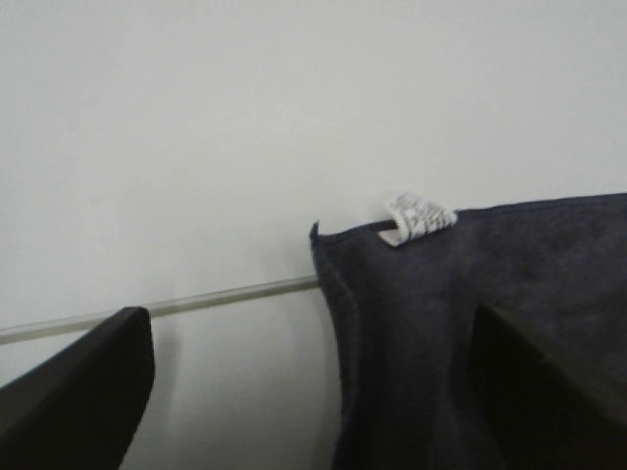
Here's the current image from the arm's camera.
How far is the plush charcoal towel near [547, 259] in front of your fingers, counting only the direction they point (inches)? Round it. 3
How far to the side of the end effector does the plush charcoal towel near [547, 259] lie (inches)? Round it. right: 4
